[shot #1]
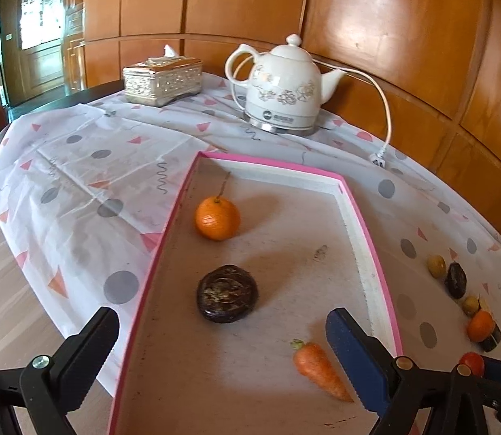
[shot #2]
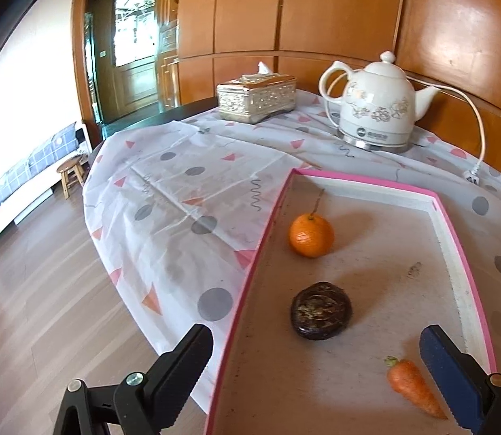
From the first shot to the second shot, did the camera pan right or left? Left
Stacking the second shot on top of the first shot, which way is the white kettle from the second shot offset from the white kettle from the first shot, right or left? Right
